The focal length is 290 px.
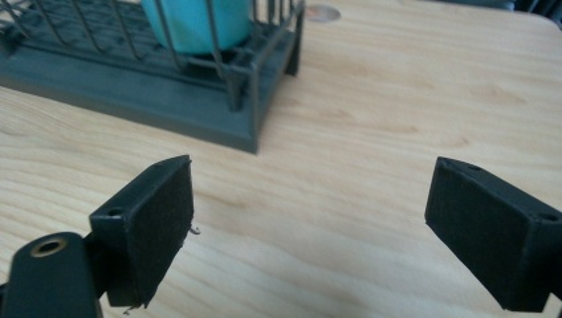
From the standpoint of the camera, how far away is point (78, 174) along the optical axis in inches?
6.63

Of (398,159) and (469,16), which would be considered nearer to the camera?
(398,159)

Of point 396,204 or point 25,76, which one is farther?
point 25,76

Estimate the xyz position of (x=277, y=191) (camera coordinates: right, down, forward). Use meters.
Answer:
(-0.002, 0.018, 0.163)

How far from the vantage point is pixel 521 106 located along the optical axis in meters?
0.216

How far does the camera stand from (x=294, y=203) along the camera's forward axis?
0.517 feet

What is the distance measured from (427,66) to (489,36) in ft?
0.341

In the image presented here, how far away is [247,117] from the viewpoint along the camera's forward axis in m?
0.177

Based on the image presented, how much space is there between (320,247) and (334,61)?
0.570 feet

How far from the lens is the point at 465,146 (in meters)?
0.188

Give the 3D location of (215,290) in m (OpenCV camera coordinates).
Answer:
(-0.029, 0.059, 0.127)

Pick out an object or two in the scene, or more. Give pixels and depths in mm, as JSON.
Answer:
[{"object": "teal cup", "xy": [195, 23], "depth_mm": 151}]

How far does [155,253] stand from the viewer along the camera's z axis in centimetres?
6.9

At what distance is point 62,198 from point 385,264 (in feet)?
0.568

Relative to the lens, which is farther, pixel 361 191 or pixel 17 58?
pixel 17 58

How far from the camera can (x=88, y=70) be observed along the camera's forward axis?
0.669ft

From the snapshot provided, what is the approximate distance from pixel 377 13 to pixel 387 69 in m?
0.119

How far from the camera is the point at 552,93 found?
0.745 ft
